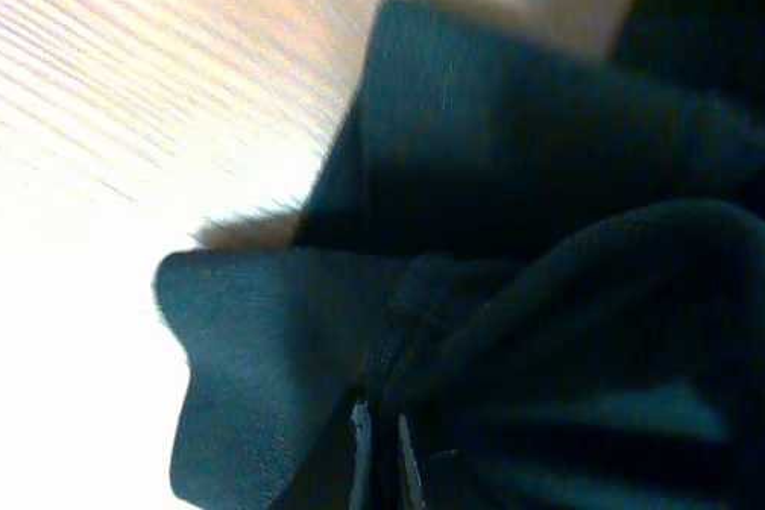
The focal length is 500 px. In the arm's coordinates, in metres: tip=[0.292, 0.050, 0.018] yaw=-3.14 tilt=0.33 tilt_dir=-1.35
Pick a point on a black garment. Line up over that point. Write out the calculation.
Black garment: pixel (656, 365)
Going straight down, the gripper lands at: (389, 359)
Gap right in the picture ~ 0.064 m
Gap up in the picture ~ 0.001 m
Picture right, in the arm's axes = (cos(yaw), sin(yaw)) = (cos(-3.14), sin(-3.14)) = (-1.000, -0.002)
Picture up, in the arm's axes = (-sin(yaw), cos(yaw)) = (0.002, -1.000)
Move = gap right * picture right + gap up * picture up = 0.064 * (-1.000, -0.002) + 0.001 * (0.002, -1.000) = (-0.064, -0.001) m
New position = tip + move = (0.292, 0.050) + (-0.064, -0.001) = (0.228, 0.049) m
Length of the move = sqrt((-0.064)**2 + (-0.001)**2) = 0.064 m
Already lined up (within 0.02 m)? 0.064 >= 0.02, so no
